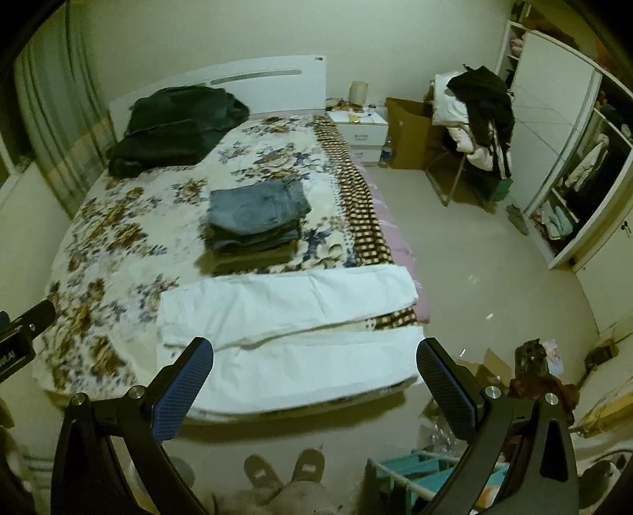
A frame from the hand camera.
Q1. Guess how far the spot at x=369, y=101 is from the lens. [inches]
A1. Close to 72.4 inches.

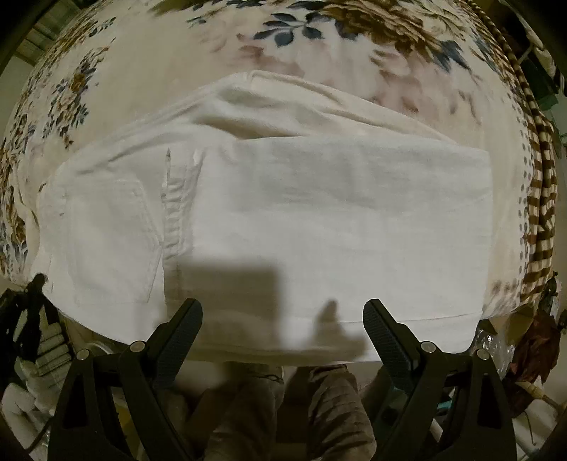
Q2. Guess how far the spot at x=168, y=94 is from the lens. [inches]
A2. Close to 6.5 inches.

